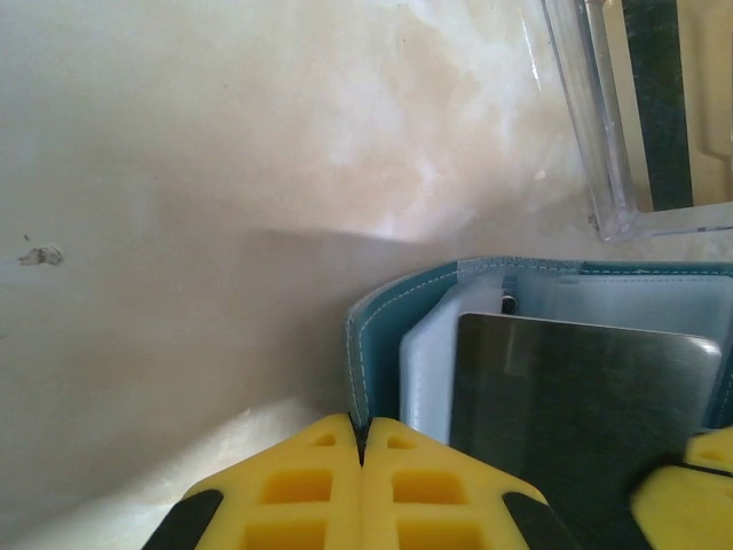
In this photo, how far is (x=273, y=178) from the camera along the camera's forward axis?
92 millimetres

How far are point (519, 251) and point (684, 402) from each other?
2.63 inches

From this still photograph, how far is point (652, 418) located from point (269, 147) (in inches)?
4.06

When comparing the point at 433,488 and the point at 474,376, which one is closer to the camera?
the point at 433,488

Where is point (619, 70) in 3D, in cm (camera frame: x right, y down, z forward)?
(8.4, -6.8, 14.4)

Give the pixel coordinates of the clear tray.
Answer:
(598, 172)

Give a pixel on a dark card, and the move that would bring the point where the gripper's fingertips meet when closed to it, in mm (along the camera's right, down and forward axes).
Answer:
[584, 413], offset (53, -3, 12)

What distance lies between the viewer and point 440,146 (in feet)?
0.386

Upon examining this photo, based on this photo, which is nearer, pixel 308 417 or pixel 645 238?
pixel 308 417

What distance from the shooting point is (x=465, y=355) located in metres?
0.111

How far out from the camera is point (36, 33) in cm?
6.4

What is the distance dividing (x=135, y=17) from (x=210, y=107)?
1.7 cm

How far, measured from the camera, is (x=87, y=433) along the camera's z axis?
0.081 m

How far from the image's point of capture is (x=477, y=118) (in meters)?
0.124

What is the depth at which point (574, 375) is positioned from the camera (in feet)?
0.342

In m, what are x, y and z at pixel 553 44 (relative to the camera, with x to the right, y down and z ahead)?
(0.059, -0.072, 0.136)

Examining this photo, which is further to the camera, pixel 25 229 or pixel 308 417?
pixel 308 417

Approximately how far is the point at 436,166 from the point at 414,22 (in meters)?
0.034

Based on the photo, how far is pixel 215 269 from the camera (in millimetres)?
89
